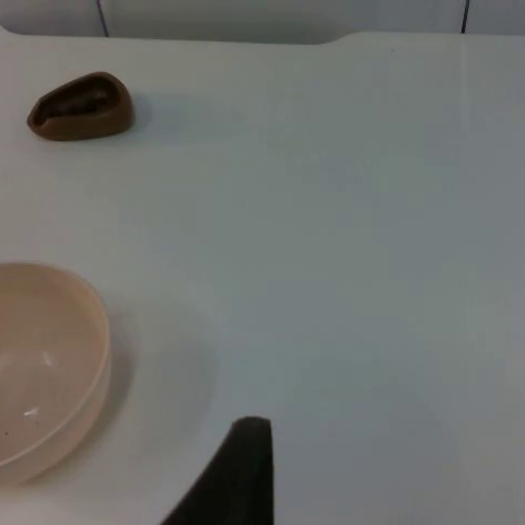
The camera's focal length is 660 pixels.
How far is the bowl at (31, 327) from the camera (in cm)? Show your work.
Physical size ≈ 13.6 cm
Edges: (31, 264), (31, 477)
Size in the image = 477 − 264 = 213 px
Depth = focal length × physical size ÷ size in the image = 660 × 13.6 ÷ 213 = 42.1 cm
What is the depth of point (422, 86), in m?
0.663
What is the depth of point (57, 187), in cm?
58.4
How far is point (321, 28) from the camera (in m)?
0.740
